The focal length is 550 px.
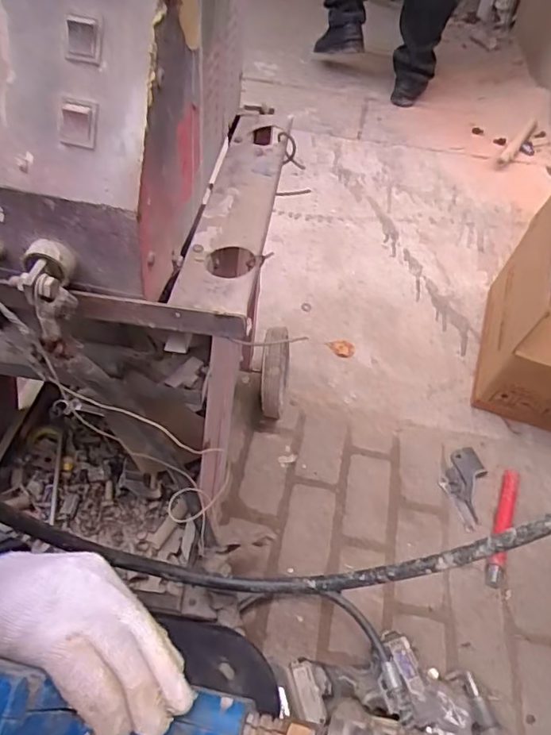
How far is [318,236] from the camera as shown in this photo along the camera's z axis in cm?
146.3

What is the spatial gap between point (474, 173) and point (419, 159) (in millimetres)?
164

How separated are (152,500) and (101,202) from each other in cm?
58.6

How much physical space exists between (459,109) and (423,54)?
8.56 inches

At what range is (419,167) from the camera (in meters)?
1.620

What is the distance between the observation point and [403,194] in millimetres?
1546

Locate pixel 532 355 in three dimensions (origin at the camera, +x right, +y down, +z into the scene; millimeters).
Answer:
(471, -23, 1009)

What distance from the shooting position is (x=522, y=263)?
1.157 meters

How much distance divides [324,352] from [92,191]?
35.55 inches

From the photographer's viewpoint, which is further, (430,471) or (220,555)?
(430,471)

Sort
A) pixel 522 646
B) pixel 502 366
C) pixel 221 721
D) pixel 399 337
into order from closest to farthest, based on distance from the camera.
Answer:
1. pixel 221 721
2. pixel 522 646
3. pixel 502 366
4. pixel 399 337

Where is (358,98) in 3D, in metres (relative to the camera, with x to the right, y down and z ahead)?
(0.295, -0.956, 1.959)

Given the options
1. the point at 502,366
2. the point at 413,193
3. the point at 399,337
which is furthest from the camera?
the point at 413,193

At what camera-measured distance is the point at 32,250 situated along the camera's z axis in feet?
1.450

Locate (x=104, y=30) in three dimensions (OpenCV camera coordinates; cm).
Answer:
(-11.9, -23.5, 38.4)

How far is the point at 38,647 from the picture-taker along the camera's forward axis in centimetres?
29.3

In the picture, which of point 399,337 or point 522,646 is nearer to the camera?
point 522,646

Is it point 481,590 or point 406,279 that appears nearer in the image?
point 481,590

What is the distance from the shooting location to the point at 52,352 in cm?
45.7

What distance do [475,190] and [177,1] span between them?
4.376ft

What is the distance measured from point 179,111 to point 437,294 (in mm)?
1029

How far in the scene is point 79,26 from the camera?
0.378m

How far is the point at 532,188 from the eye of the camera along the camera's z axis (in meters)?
1.535
